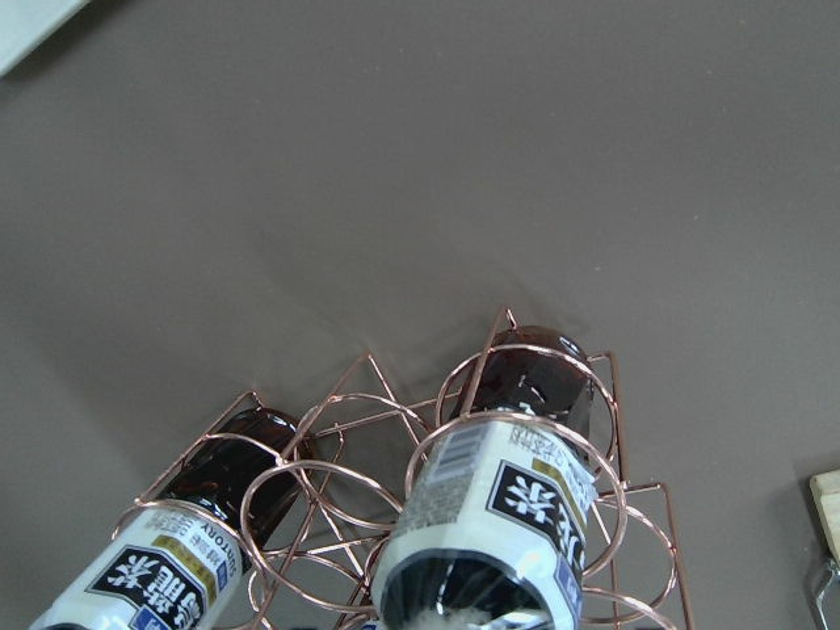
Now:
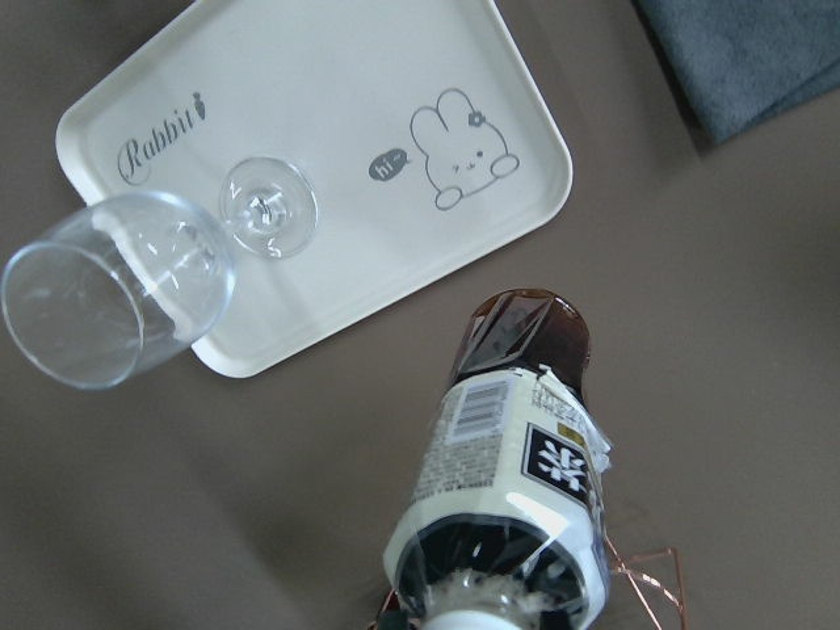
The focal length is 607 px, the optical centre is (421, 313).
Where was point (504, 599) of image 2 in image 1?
moved
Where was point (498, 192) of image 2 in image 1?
out of view
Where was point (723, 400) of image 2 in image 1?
[662, 147]
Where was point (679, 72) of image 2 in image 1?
out of view
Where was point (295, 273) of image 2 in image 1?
out of view
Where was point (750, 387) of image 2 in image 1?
[700, 122]
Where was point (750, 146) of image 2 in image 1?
out of view
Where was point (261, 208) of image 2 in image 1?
out of view
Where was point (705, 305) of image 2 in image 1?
out of view
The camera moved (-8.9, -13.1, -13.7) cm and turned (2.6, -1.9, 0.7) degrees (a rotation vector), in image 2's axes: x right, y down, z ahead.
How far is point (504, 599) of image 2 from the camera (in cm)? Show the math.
In image 1: it moved, so can't triangulate
Estimated depth ~ 14.4 cm
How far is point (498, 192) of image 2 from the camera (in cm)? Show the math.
In image 1: out of view, so can't triangulate
Estimated depth ~ 39.9 cm
